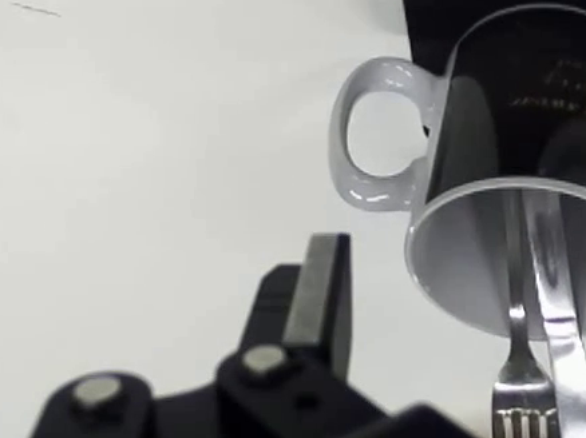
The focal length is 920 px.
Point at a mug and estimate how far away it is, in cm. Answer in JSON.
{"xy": [534, 104], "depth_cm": 31.7}
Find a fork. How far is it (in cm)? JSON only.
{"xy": [522, 394], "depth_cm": 34.0}
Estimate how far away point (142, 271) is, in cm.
52.5
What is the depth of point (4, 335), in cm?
59.4
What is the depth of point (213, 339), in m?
0.57
